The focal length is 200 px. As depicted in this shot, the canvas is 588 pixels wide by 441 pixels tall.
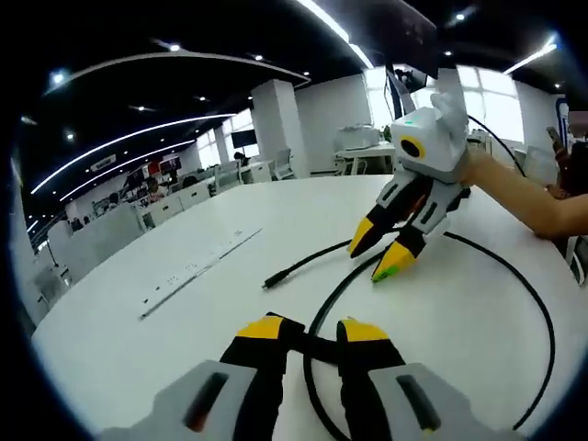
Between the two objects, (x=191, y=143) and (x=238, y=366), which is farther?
(x=191, y=143)

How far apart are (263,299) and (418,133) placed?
0.779 feet

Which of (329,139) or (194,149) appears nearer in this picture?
(329,139)

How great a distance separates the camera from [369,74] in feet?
11.417

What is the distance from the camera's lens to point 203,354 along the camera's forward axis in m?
0.140

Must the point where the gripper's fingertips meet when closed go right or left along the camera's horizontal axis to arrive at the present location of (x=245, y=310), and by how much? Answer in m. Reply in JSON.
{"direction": "left", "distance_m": 0.068}

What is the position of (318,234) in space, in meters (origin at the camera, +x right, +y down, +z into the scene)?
(0.016, 0.012, 0.329)

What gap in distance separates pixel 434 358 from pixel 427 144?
0.183 m

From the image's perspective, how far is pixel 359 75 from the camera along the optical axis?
358.5cm

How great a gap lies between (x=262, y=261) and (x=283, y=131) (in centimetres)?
418.7

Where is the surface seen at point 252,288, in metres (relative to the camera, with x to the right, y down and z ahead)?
(-0.072, 0.076, 0.229)

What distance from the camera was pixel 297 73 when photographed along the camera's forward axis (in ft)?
11.750

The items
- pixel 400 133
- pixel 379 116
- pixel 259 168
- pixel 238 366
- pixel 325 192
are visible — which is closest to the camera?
pixel 238 366

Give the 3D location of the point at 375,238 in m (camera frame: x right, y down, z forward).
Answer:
(0.083, 0.014, 0.234)

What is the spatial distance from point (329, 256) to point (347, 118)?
486.5cm

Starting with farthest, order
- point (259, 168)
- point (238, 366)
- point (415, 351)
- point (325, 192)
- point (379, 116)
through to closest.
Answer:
point (379, 116), point (259, 168), point (325, 192), point (415, 351), point (238, 366)

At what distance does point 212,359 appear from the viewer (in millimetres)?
135

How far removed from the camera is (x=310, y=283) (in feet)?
0.723

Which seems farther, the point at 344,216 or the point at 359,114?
the point at 359,114

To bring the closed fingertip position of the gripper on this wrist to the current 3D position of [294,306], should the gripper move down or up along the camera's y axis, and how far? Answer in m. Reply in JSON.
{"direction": "down", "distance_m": 0.032}

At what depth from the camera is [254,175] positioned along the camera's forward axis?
2.873 meters

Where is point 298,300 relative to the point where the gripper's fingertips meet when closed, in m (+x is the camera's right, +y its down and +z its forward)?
(-0.009, 0.028, 0.073)

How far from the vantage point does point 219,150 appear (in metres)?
5.789

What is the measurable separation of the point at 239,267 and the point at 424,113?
1.030 feet

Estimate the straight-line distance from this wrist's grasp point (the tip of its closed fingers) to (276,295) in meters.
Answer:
0.098

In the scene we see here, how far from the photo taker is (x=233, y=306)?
202mm

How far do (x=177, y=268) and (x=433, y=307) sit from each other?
0.400 meters
